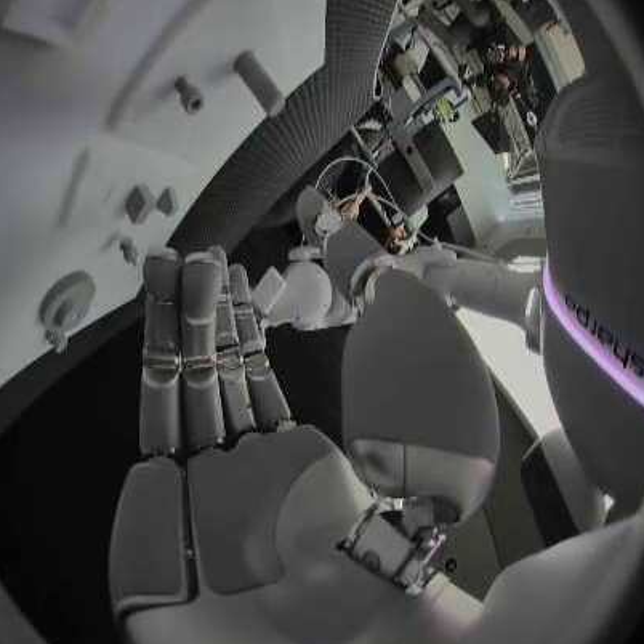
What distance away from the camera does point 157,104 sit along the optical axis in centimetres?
7.7

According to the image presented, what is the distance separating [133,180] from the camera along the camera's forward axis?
107 mm

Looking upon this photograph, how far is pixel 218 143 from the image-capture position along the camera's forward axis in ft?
0.56

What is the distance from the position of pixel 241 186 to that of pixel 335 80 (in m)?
0.21

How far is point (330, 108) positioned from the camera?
0.31m

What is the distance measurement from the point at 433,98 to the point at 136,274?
1.40 meters

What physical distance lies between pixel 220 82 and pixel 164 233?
18.1 cm

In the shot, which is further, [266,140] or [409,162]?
[409,162]

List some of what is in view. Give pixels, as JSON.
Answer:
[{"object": "gear", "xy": [66, 303]}]

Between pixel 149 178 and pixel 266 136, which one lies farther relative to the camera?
pixel 266 136

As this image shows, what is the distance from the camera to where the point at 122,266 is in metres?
0.18

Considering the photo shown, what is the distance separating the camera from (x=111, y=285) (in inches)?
6.97

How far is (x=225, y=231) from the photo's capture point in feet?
1.47

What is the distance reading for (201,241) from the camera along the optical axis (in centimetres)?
36.1

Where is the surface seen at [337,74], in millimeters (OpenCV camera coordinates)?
(30, -274, 220)

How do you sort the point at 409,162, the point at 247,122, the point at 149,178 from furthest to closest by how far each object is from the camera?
the point at 409,162, the point at 247,122, the point at 149,178

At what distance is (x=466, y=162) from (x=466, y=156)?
68 millimetres

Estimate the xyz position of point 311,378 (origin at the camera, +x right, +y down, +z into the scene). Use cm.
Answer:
(-7.4, 34.2, 159.3)
